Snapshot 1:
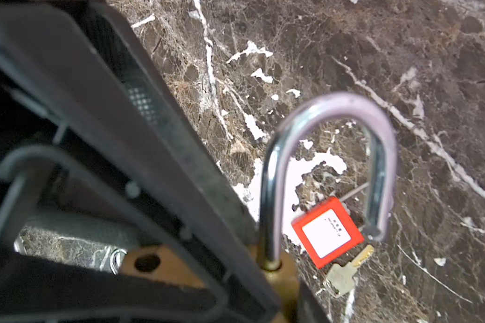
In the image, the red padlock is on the right.
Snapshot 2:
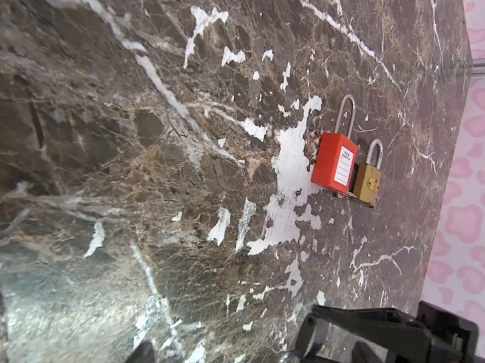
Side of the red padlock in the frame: right.
